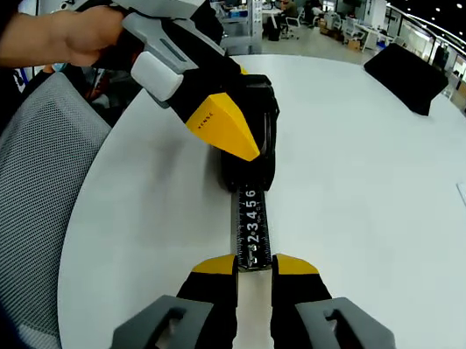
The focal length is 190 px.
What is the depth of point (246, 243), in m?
0.119
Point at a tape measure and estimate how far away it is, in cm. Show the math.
Position in the image: (251, 231)
Endpoints: (236, 228), (267, 228)
Size in the image = 267 - 236 = 31 px
Actual size ≈ 2.3 cm
Distance from the camera = focal length × actual size / size in the image = 190 × 2.3 / 31 = 14.1 cm
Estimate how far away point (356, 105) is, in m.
0.284
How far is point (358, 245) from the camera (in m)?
0.133
